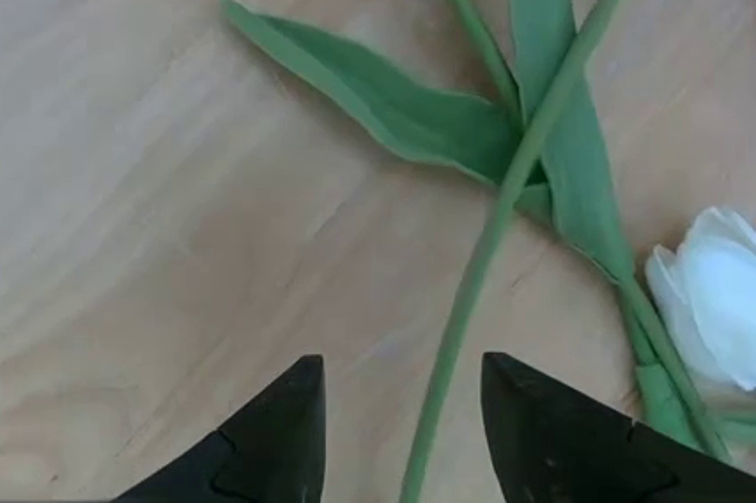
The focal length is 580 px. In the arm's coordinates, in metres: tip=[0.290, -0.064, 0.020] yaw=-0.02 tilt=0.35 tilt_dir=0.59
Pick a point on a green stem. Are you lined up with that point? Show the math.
Green stem: pixel (457, 326)
Going straight down, the gripper lands at: (360, 338)
Gap right in the image ~ 0.022 m
Gap up in the image ~ 0.001 m
Image right, in the arm's axes = (cos(yaw), sin(yaw)) = (cos(-0.02), sin(-0.02)) = (1.000, -0.020)
Image up, in the arm's axes = (-sin(yaw), cos(yaw)) = (0.020, 1.000)
Move = gap right * image right + gap up * image up = 0.022 * (1.000, -0.020) + 0.001 * (0.020, 1.000) = (0.022, 0.001) m
Target = tip + move = (0.290, -0.064) + (0.022, 0.001) = (0.312, -0.063) m
Distance to move = sqrt(0.022**2 + 0.001**2) = 0.022 m
Lined up (within 0.02 m)? 0.022 >= 0.02, so no
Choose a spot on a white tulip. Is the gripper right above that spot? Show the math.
White tulip: pixel (740, 303)
Going straight down, the gripper lands at: (360, 338)
Gap right in the image ~ 0.082 m
Gap up in the image ~ 0.008 m
Image right, in the arm's axes = (cos(yaw), sin(yaw)) = (cos(-0.02), sin(-0.02)) = (1.000, -0.020)
Image up, in the arm's axes = (-sin(yaw), cos(yaw)) = (0.020, 1.000)
Move = gap right * image right + gap up * image up = 0.082 * (1.000, -0.020) + 0.008 * (0.020, 1.000) = (0.082, 0.006) m
Target = tip + move = (0.290, -0.064) + (0.082, 0.006) = (0.372, -0.058) m
Distance to move = sqrt(0.082**2 + 0.006**2) = 0.082 m
Lined up (within 0.02 m)? 0.082 >= 0.02, so no
